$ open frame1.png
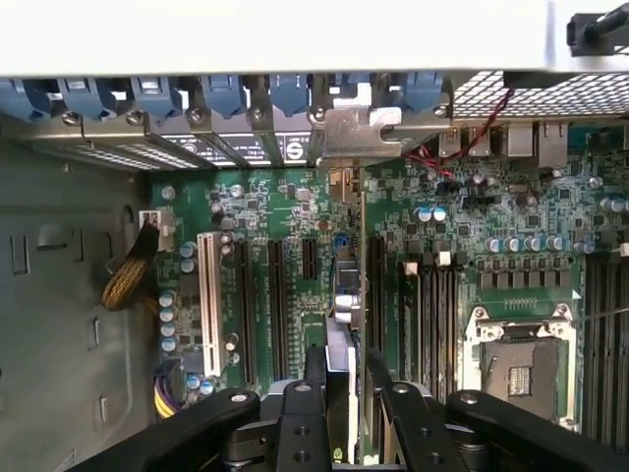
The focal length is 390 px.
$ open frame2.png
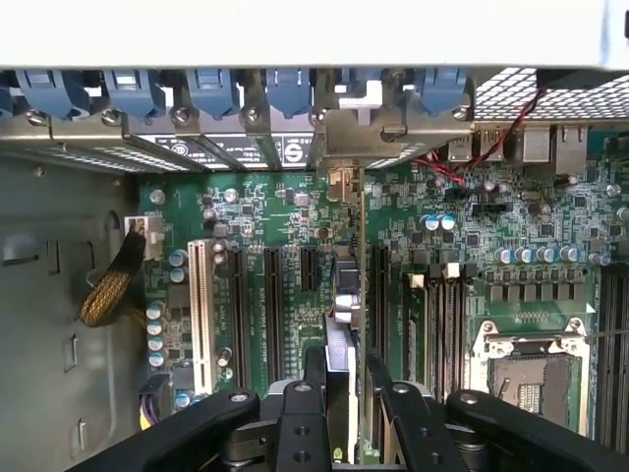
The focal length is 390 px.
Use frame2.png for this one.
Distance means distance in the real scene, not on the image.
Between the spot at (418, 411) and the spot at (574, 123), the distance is 17.7 centimeters.
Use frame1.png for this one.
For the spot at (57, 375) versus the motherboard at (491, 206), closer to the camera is the spot at (57, 375).
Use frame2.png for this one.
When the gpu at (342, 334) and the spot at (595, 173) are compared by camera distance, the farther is the spot at (595, 173).
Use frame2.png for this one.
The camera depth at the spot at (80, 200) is 17.3 centimeters.
